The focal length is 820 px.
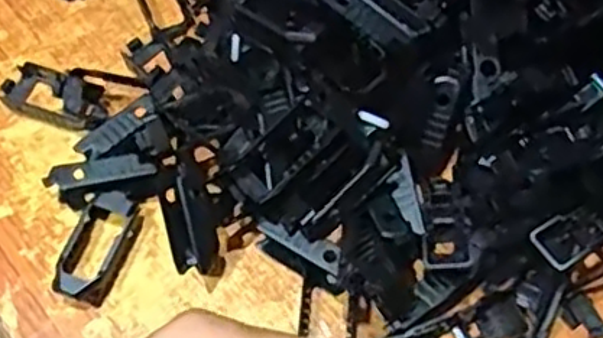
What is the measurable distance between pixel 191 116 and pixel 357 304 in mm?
108

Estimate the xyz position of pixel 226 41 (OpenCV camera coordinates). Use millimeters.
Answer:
(-34, -58, 370)

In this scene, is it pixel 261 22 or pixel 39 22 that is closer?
pixel 261 22

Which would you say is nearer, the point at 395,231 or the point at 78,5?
the point at 395,231

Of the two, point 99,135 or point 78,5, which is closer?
point 99,135

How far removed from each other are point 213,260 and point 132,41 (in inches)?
4.89

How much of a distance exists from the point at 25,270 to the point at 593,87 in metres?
0.25

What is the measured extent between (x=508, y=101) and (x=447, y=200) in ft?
0.16

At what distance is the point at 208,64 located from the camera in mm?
374

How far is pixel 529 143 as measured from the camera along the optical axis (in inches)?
14.06

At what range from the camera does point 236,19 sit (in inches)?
14.29

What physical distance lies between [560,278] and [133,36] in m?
0.23

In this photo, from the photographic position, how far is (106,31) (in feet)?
1.33

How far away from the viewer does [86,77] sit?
37.3 centimetres

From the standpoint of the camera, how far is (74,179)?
34.6 centimetres

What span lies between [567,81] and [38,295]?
0.790ft

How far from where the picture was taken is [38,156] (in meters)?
0.37

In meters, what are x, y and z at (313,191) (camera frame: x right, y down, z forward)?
(0.005, 0.009, 0.341)

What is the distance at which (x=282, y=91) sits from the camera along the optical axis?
35.7cm

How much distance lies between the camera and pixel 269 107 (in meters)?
0.36

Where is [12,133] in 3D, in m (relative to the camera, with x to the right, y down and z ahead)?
(-0.134, -0.016, 0.374)
